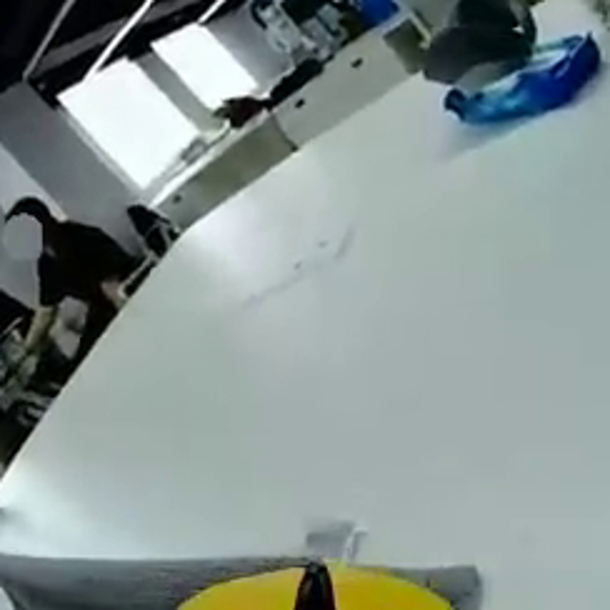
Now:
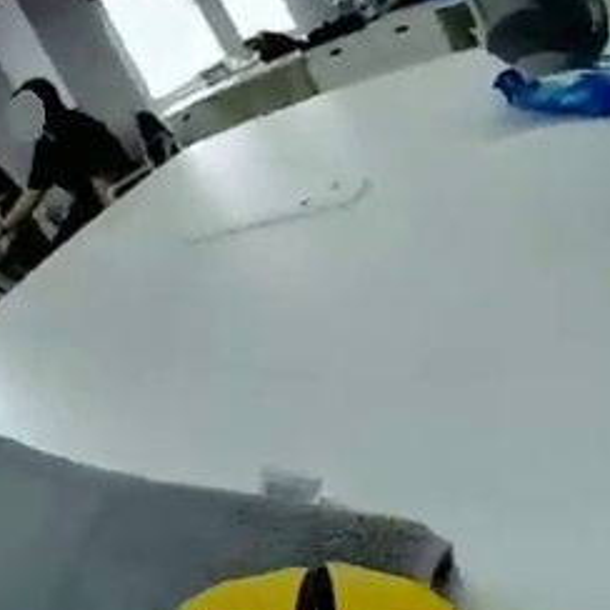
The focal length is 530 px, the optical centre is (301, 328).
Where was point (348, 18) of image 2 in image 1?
[304, 65]
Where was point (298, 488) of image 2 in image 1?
[334, 531]
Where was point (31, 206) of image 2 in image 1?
[47, 323]
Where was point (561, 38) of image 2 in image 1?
[490, 48]
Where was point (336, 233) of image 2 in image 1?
[331, 289]
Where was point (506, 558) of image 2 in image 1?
[521, 547]
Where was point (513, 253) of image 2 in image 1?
[488, 269]
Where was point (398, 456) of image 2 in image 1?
[417, 480]
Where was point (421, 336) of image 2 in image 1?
[419, 368]
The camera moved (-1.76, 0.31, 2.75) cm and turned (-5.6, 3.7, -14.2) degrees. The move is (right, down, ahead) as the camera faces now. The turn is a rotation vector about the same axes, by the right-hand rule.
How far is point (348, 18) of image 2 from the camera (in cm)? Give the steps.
Same point in image 1: (304, 65)
Lens distortion: too large to triangulate
Estimated depth ≈ 257.2 cm
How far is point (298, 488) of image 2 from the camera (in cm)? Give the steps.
Same point in image 1: (334, 531)
Lens distortion: too large to triangulate
Estimated depth ≈ 21.4 cm
